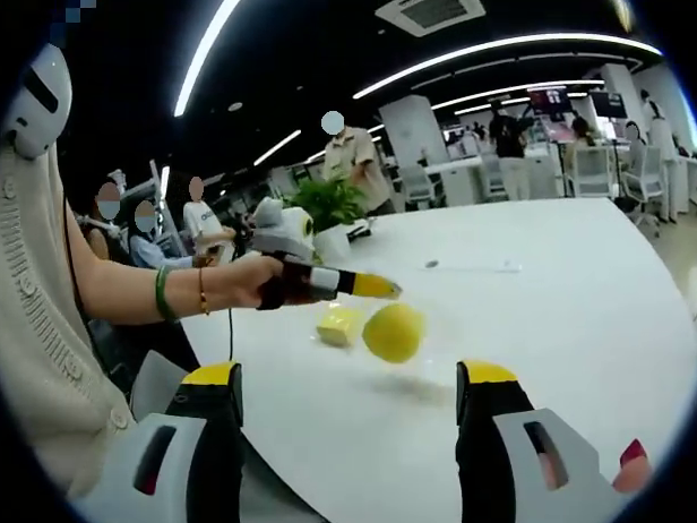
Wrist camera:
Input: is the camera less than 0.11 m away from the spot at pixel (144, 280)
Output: nope
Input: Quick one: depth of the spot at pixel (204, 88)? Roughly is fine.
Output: Its depth is about 2.1 m.
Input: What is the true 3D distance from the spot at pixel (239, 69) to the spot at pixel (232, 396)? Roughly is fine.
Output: Around 3.5 m, point to point.
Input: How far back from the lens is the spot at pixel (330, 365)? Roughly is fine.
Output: Maybe 0.4 m.
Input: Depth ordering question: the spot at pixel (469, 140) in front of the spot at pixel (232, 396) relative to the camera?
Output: nope
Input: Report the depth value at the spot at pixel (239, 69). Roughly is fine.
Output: Estimated at 2.1 m.
